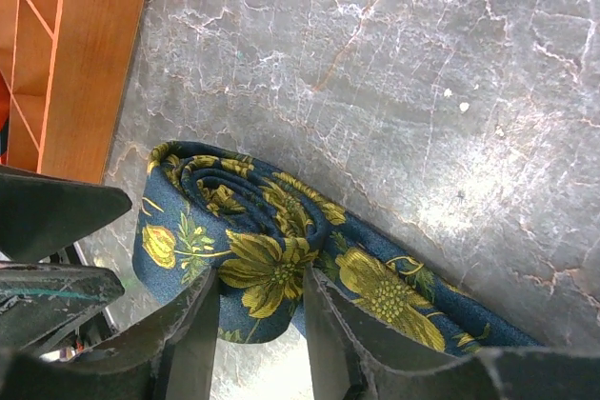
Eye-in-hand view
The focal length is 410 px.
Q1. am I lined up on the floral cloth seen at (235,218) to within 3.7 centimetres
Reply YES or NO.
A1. YES

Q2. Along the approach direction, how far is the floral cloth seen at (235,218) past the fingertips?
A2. ~0.7 inches

